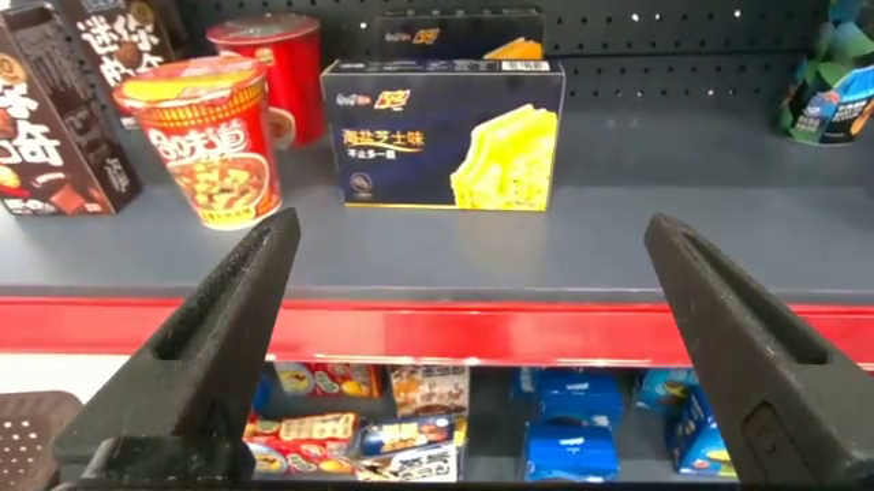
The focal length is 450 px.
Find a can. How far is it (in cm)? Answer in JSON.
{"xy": [195, 101], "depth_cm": 26.3}
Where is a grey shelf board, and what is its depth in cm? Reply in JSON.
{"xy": [772, 192], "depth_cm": 36.3}
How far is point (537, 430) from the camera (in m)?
0.51
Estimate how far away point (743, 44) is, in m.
0.46
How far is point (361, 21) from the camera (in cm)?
44.4
